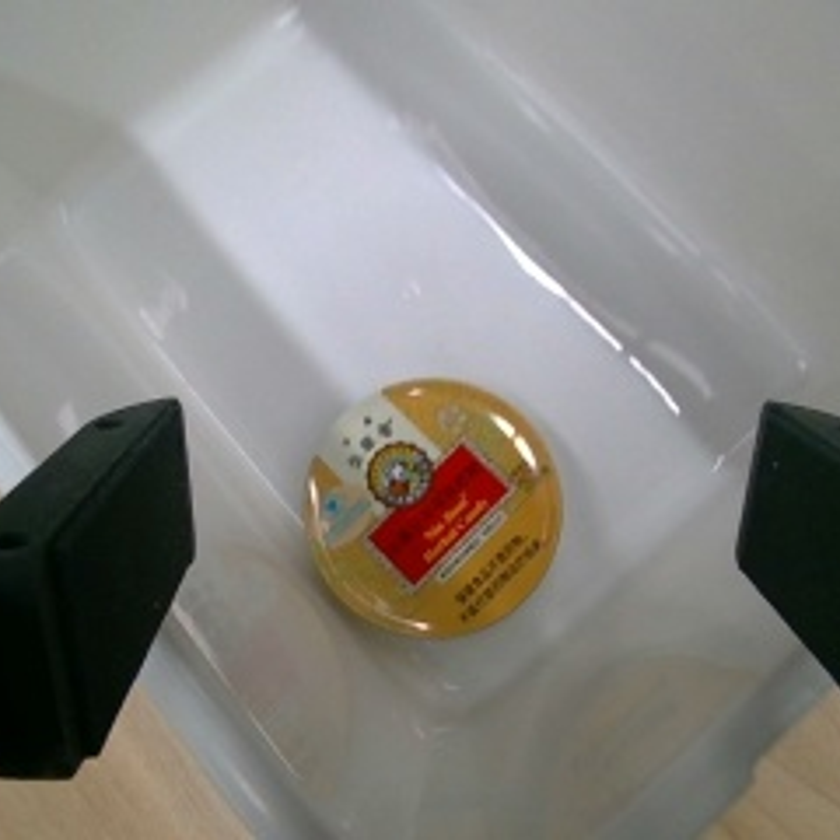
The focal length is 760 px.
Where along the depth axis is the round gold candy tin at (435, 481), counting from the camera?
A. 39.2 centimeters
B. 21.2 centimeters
B. 21.2 centimeters
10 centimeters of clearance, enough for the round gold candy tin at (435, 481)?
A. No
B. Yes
B. Yes
